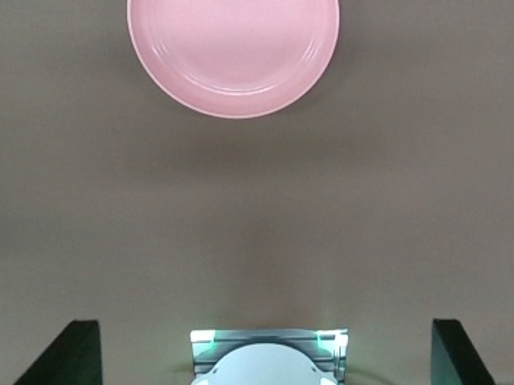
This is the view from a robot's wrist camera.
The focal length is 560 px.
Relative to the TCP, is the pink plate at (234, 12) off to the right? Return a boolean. False
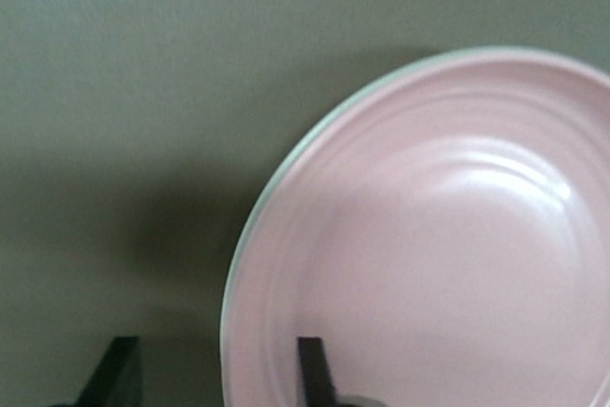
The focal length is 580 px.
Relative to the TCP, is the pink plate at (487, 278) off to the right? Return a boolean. True
